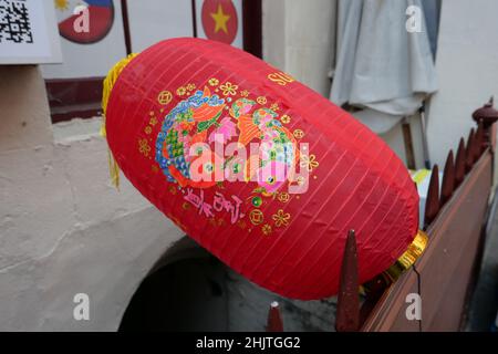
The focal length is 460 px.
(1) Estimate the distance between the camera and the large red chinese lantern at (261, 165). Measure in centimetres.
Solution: 62.0 centimeters
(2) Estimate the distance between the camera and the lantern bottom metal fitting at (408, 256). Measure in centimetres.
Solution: 74.6 centimeters
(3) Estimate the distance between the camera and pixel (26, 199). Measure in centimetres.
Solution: 103.8 centimeters
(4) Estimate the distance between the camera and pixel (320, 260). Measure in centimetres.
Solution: 64.4 centimeters
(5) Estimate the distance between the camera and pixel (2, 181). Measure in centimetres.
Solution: 99.0 centimeters
